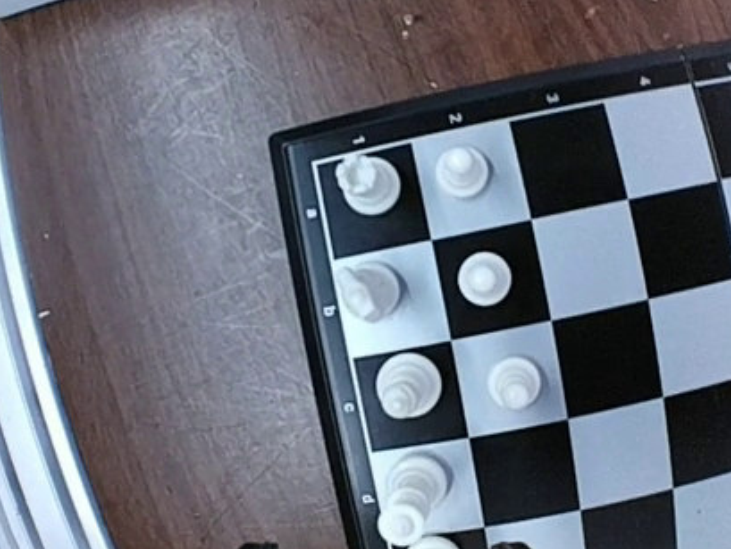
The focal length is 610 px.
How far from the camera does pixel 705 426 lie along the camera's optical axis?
0.169 metres

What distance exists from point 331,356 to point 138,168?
10.8 centimetres

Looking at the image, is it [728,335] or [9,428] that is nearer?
[728,335]

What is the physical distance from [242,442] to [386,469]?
0.194ft

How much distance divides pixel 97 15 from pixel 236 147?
0.096 metres

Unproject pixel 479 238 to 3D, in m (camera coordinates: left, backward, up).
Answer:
(-0.035, -0.183, 0.011)

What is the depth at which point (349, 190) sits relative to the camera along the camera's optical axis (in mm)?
182

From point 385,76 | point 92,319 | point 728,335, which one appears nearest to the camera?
point 728,335

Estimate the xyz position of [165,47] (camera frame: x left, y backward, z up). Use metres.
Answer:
(0.080, -0.222, 0.090)

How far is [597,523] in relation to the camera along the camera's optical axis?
176 mm

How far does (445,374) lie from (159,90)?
0.152m

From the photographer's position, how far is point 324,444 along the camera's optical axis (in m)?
0.195

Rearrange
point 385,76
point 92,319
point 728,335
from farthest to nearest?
point 92,319 → point 385,76 → point 728,335

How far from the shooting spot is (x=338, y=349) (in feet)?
0.630

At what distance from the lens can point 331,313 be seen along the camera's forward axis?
0.193 m

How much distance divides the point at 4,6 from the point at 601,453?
0.994 feet

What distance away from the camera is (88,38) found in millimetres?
230

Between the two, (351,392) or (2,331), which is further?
(2,331)

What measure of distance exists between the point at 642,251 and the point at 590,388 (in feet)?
0.149

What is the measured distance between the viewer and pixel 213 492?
0.719 feet

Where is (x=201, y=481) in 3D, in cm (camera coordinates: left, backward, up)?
(6.4, -22.0, -8.0)

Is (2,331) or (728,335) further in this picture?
(2,331)

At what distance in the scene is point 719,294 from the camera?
0.169m
